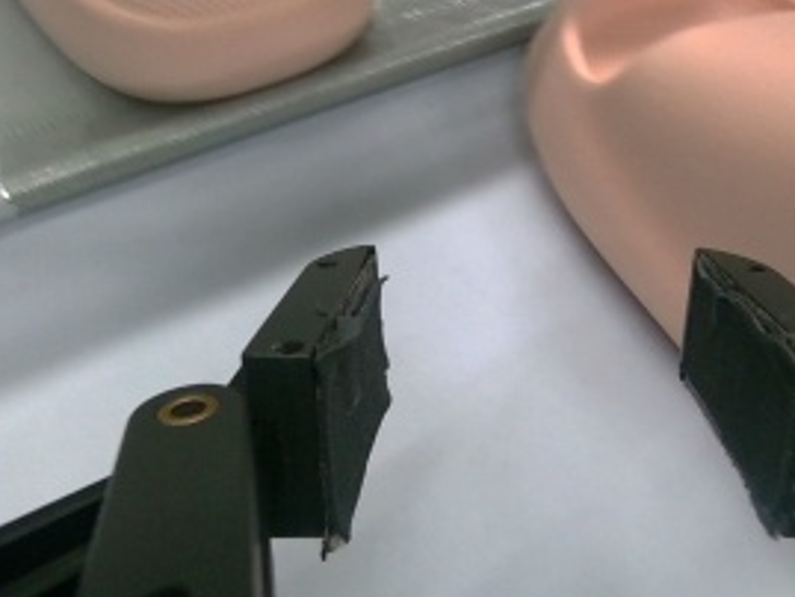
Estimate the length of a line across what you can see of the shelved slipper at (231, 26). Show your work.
Physical size ≈ 8.5 cm
Endpoints: (39, 26), (364, 26)
Size in the image = 364 − 39 = 325 px
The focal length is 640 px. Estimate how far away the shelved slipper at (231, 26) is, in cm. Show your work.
Distance from the camera = focal length × physical size / size in the image = 640 × 8.5 / 325 = 16.7 cm
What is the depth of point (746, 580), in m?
0.14
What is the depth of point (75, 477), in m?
0.13
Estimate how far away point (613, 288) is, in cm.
17.3
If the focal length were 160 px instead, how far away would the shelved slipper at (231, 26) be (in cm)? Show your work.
Distance from the camera = focal length × physical size / size in the image = 160 × 8.5 / 325 = 4.2 cm
